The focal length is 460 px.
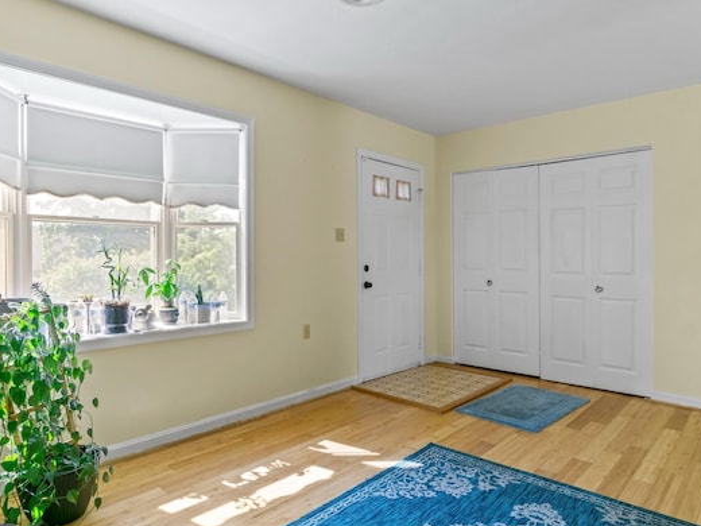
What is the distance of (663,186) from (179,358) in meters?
3.99

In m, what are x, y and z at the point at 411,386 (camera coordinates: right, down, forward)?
(0.56, 1.13, 4.22)

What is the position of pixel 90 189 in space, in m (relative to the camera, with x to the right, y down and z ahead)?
(-1.60, -0.45, 2.87)

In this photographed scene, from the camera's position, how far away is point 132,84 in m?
2.85

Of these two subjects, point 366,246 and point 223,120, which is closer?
point 223,120

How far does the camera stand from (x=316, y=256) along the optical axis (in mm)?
3973

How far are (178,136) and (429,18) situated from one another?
72.6 inches

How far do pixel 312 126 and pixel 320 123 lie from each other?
10cm

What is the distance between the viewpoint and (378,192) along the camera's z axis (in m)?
4.59

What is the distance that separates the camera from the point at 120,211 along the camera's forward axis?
303 cm

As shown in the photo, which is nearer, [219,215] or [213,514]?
[213,514]

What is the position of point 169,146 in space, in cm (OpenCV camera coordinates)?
(-126, -81, 324)

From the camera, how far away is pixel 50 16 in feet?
8.29

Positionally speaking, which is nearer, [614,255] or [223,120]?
[223,120]

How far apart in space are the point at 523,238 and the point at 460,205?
80 centimetres

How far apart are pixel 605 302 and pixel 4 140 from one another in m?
4.58

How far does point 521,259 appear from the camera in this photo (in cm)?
468

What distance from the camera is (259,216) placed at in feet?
11.6

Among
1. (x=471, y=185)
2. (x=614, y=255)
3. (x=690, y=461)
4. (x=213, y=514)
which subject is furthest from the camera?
(x=471, y=185)

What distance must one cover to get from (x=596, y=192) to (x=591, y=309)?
41.9 inches

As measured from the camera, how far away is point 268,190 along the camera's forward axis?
3.59 m

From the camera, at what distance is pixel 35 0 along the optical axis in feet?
8.11

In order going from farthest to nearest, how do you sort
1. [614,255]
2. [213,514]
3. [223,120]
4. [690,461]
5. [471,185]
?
[471,185] → [614,255] → [223,120] → [690,461] → [213,514]
